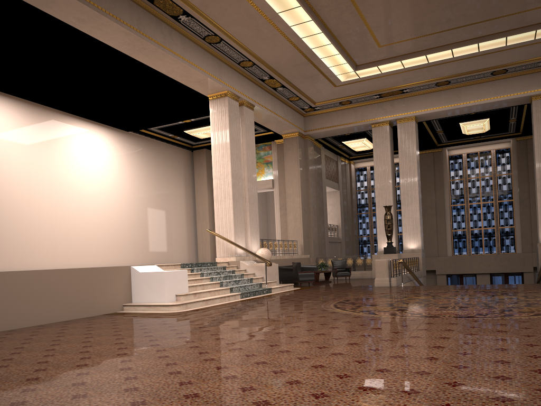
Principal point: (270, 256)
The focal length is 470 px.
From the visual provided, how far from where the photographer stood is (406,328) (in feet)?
19.4

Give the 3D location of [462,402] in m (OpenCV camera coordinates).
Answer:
(1.20, 0.92, 2.92)

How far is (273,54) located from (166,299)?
348 inches

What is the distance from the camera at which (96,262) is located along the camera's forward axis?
16916mm

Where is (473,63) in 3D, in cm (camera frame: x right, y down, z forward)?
(692, -658, 1590)

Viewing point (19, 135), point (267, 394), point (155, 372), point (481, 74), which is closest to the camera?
point (267, 394)

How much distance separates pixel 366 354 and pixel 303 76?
45.7 ft

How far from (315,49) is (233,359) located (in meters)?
12.3

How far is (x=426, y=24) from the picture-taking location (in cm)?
1327

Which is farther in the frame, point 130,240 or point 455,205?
point 455,205

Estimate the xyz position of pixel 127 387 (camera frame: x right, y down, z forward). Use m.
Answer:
(-1.13, 1.03, 3.68)

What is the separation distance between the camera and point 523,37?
14.1m

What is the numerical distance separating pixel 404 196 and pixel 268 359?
51.2 feet

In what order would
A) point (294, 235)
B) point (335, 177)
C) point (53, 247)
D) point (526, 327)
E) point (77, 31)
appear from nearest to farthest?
point (526, 327) < point (77, 31) < point (53, 247) < point (294, 235) < point (335, 177)

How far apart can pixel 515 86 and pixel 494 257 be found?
29.7 ft

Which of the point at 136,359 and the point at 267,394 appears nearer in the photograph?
the point at 267,394

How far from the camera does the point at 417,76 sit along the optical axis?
1680 centimetres

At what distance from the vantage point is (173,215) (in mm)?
21048

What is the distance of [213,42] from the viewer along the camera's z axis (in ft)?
43.5

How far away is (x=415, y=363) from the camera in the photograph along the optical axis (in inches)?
158

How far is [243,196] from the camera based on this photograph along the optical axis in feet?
51.7

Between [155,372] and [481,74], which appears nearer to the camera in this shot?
[155,372]

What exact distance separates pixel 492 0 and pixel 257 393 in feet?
42.9
